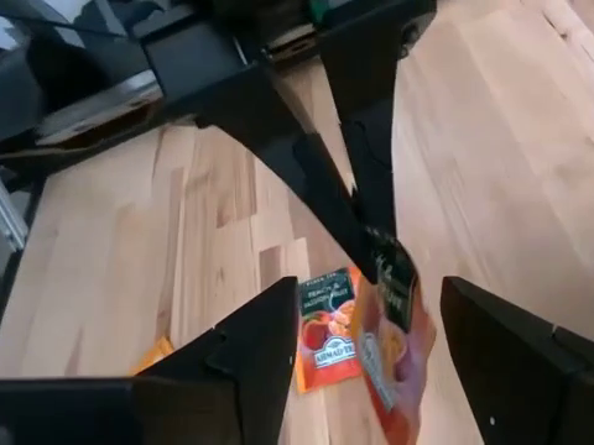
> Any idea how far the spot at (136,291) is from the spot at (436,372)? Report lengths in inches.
11.0in
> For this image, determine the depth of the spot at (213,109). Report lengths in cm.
10.4cm
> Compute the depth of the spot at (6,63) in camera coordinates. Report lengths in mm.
107mm
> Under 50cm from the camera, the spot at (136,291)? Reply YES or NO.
YES
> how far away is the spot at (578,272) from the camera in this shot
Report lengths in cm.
22.5cm
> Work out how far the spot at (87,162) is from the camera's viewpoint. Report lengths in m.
0.546m
